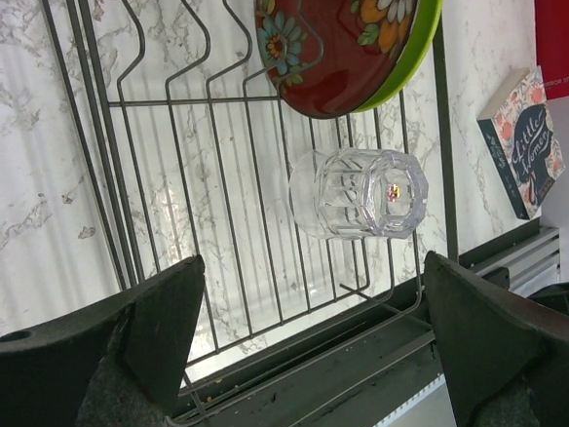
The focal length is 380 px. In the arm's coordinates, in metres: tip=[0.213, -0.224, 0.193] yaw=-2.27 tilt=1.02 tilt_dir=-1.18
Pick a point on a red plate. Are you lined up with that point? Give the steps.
Red plate: at (336, 39)
Where the gripper would land, going straight down: (173, 236)
Gap right in the image ~ 0.090 m
Gap up in the image ~ 0.142 m
Image right, in the arm's axes = (cos(yaw), sin(yaw)) = (cos(-2.27), sin(-2.27)) = (-0.644, -0.765)
Image up, in the arm's axes = (-sin(yaw), cos(yaw)) = (0.765, -0.644)
Move = gap right * image right + gap up * image up = 0.090 * (-0.644, -0.765) + 0.142 * (0.765, -0.644) = (0.051, -0.160) m
Target = tip + move = (0.213, -0.224) + (0.051, -0.160) = (0.264, -0.384) m
Length of the move = sqrt(0.051**2 + (-0.160)**2) = 0.168 m
Lined up (within 0.02 m)? 0.168 >= 0.02, so no
